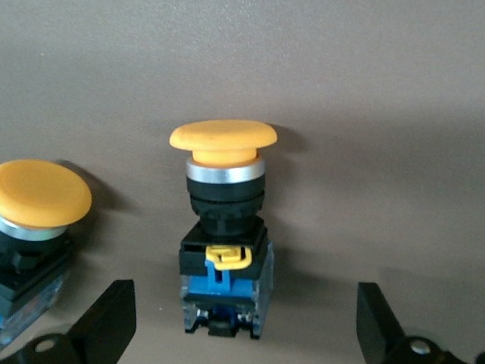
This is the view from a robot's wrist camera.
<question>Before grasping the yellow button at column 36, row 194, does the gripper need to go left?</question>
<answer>Yes.</answer>
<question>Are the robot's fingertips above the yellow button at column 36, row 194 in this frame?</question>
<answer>No.</answer>
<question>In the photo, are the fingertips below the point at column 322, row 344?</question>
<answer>No.</answer>
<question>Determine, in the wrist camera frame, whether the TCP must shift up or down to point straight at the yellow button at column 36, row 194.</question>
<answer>Up.</answer>
